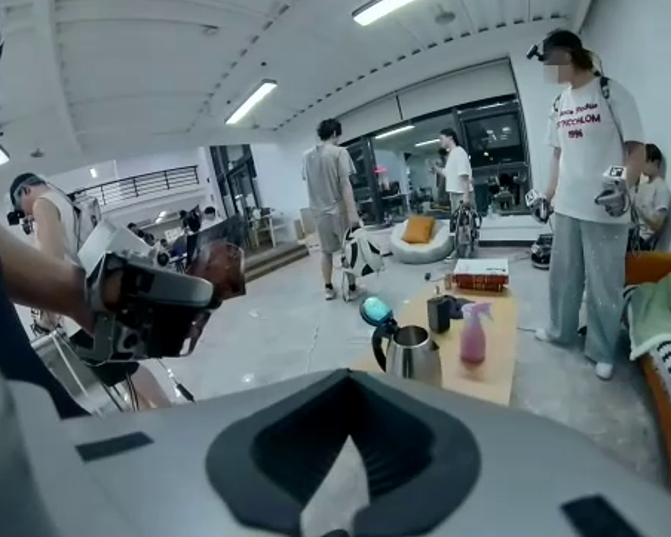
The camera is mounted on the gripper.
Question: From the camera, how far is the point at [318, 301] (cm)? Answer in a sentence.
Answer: I'd say 235 cm.

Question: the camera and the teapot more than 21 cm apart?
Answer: yep

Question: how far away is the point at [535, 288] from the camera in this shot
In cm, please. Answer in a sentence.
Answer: The depth is 153 cm.

